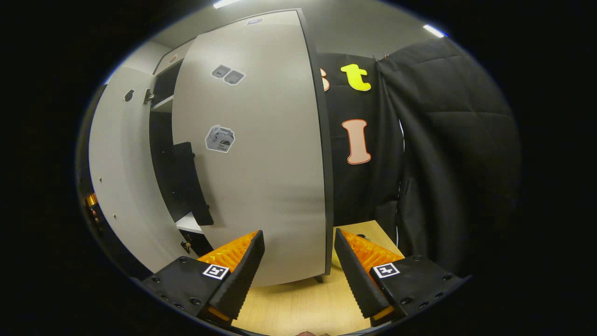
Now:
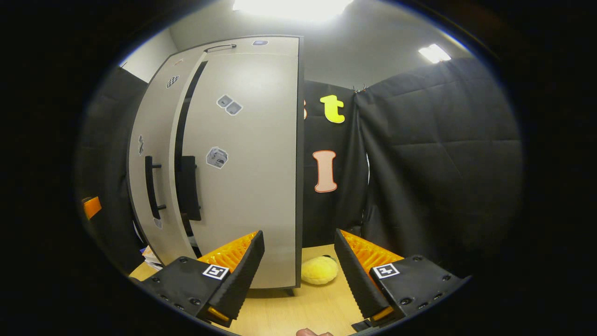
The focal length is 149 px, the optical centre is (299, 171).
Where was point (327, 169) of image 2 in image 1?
[358, 139]
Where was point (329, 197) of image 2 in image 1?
[363, 169]
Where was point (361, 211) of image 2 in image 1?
[398, 183]
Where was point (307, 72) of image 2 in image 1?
[319, 45]
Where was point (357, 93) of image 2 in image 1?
[379, 61]
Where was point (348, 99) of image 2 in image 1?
[371, 67]
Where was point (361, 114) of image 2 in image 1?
[387, 81]
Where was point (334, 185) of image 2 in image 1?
[367, 156]
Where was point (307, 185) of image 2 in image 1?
[339, 158]
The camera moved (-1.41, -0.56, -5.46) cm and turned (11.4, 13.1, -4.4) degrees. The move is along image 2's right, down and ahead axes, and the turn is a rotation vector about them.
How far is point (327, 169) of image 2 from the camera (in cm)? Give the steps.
Match in image 1: (358, 139)
Lens distortion: too large to triangulate
Depth by eye ≈ 97.0 cm
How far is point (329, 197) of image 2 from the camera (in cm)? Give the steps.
Match in image 1: (363, 169)
Lens distortion: small
With the camera's turn undone = (363, 169) rotated by (-11.4, -13.1, 4.4) degrees = (325, 202)
Shift in y = 202 - 197 = 5 px, too small to triangulate
Depth by eye ≈ 97.6 cm
